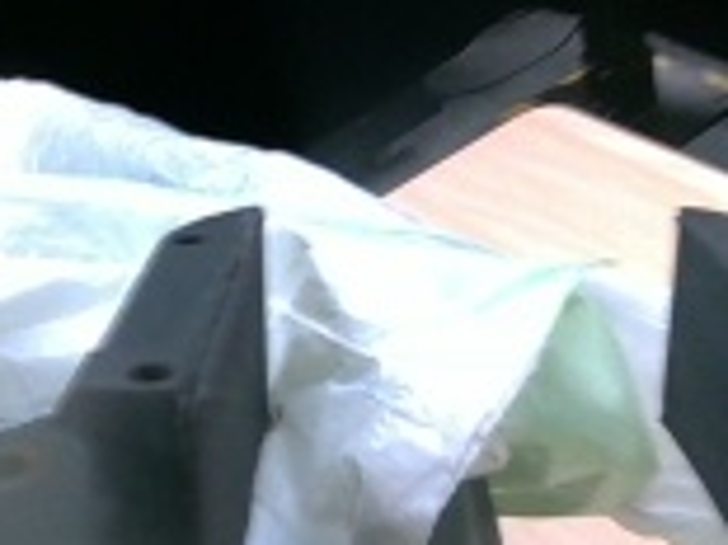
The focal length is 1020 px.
measured depth of pixel (415, 514):
12.0 centimeters.
pixel (612, 209) compared to pixel (44, 49), nearer:
Pixel (612, 209).
z offset pixel (345, 138) from pixel (359, 533):
162.9 centimeters.
measured depth of pixel (293, 533):
12.6 centimeters.
depth reading for pixel (359, 110):
169.5 centimeters.
pixel (359, 110) to pixel (415, 514) dist:
160.4 centimeters.
spatial distance pixel (359, 533) to pixel (44, 49):
131.7 centimeters.
